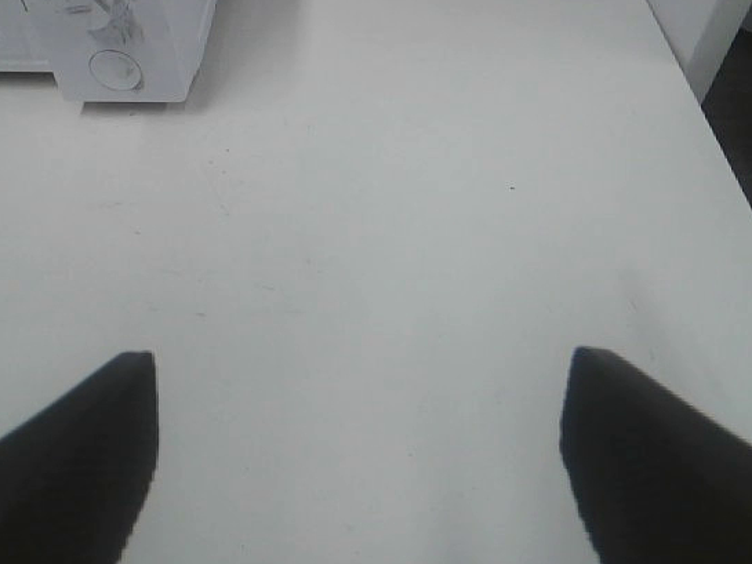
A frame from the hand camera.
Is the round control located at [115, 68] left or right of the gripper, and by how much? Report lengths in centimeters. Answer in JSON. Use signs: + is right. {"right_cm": -16.8}
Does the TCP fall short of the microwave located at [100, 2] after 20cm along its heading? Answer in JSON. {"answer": true}
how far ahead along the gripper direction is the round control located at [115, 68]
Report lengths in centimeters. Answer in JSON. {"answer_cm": 40.5}
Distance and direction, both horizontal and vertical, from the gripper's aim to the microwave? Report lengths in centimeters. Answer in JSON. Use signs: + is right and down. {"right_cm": -15.7, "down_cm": -4.4}
